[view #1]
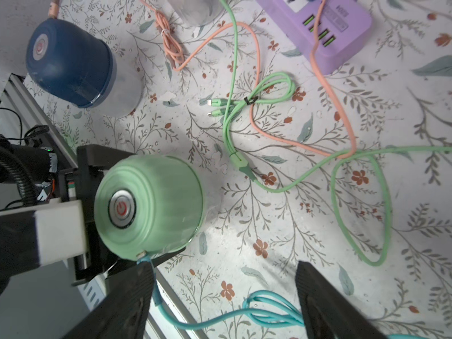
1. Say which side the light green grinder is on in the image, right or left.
Left.
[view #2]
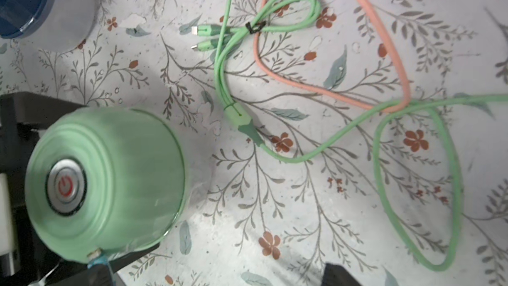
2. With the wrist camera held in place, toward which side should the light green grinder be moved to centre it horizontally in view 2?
Right.
